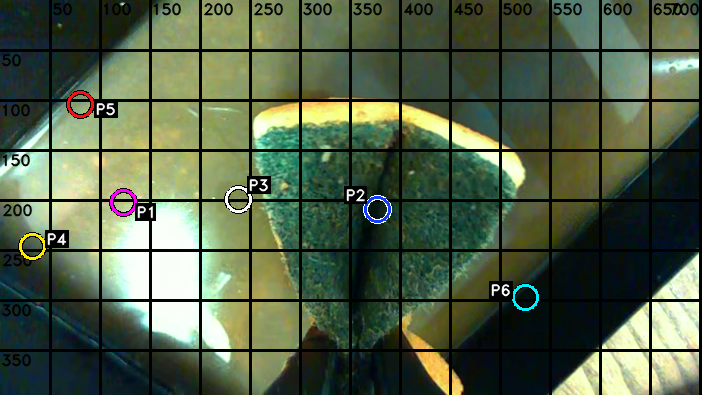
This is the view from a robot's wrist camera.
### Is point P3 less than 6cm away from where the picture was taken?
No.

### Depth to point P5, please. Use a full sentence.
The distance from the camera to point P5 is 11.2cm.

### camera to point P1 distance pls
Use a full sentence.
Point P1 sits 12.1cm from the camera.

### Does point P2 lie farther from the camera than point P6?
No.

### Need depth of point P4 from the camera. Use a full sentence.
Measured from the camera, point P4 is 11.8cm away.

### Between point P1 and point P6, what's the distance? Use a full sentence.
The estimated distance from point P6 to point P1 is 16.0cm.

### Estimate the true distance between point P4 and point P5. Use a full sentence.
The estimated distance from point P5 to point P4 is 5.1cm.

